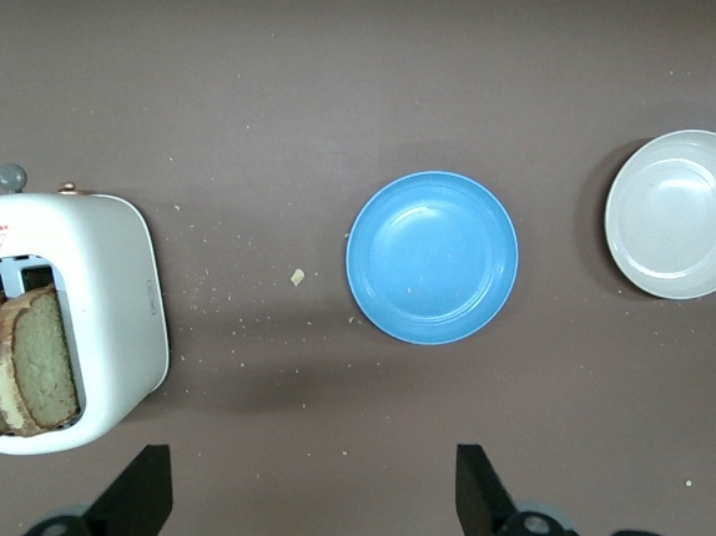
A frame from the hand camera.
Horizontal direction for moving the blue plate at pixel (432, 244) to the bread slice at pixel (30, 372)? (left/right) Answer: left
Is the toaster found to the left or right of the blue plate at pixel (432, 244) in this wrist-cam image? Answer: left
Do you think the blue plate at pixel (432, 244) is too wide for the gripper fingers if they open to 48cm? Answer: no
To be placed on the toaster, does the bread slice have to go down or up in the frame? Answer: up
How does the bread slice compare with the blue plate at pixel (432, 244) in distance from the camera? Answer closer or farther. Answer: closer
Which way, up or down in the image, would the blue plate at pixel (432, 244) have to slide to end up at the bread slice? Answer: down
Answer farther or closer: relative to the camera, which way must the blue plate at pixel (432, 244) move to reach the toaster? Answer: closer
